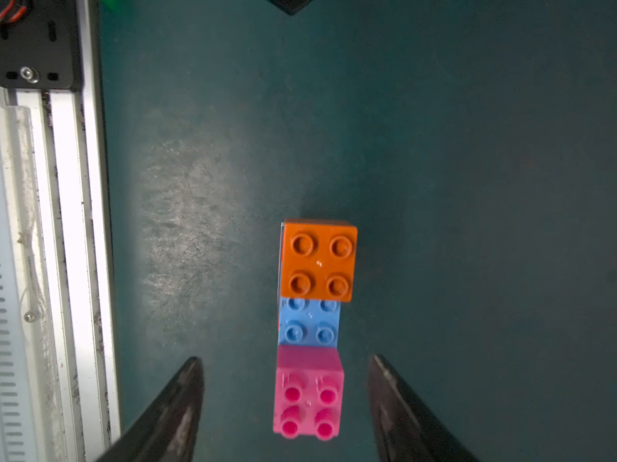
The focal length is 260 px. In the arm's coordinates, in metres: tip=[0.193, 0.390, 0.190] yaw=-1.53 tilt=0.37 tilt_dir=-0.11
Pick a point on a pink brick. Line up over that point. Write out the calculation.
Pink brick: at (307, 396)
Spot straight below the gripper: (272, 326)
Gap right in the image: about 0.016 m
Gap up in the image: about -0.026 m
Image right, in the arm's axes = (cos(yaw), sin(yaw)) = (cos(-1.53), sin(-1.53)) = (0.041, -0.999)
Image up, in the arm's axes = (-sin(yaw), cos(yaw)) = (0.999, 0.041)
Move = gap right * image right + gap up * image up = 0.016 * (0.041, -0.999) + (-0.026) * (0.999, 0.041) = (-0.025, -0.017) m
Target = tip + move = (0.193, 0.390) + (-0.025, -0.017) = (0.168, 0.373) m
Length of the move = sqrt((-0.025)^2 + (-0.017)^2) = 0.030 m
Lined up already (within 0.02 m)? 0.030 >= 0.02, so no
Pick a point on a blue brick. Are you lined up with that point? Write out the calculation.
Blue brick: at (309, 323)
Spot straight below the gripper: (272, 326)
Gap right in the image: about 0.019 m
Gap up in the image: about 0.001 m
Image right, in the arm's axes = (cos(yaw), sin(yaw)) = (cos(-1.53), sin(-1.53)) = (0.041, -0.999)
Image up, in the arm's axes = (-sin(yaw), cos(yaw)) = (0.999, 0.041)
Move = gap right * image right + gap up * image up = 0.019 * (0.041, -0.999) + 0.001 * (0.999, 0.041) = (0.002, -0.019) m
Target = tip + move = (0.193, 0.390) + (0.002, -0.019) = (0.195, 0.371) m
Length of the move = sqrt(0.002^2 + (-0.019)^2) = 0.019 m
Lined up (within 0.02 m)? 0.019 < 0.02, so yes
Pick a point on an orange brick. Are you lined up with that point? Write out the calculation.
Orange brick: at (319, 259)
Spot straight below the gripper: (272, 326)
Gap right in the image: about 0.019 m
Gap up in the image: about 0.036 m
Image right, in the arm's axes = (cos(yaw), sin(yaw)) = (cos(-1.53), sin(-1.53)) = (0.041, -0.999)
Image up, in the arm's axes = (-sin(yaw), cos(yaw)) = (0.999, 0.041)
Move = gap right * image right + gap up * image up = 0.019 * (0.041, -0.999) + 0.036 * (0.999, 0.041) = (0.037, -0.018) m
Target = tip + move = (0.193, 0.390) + (0.037, -0.018) = (0.230, 0.372) m
Length of the move = sqrt(0.037^2 + (-0.018)^2) = 0.041 m
Lined up (within 0.02 m)? 0.041 >= 0.02, so no
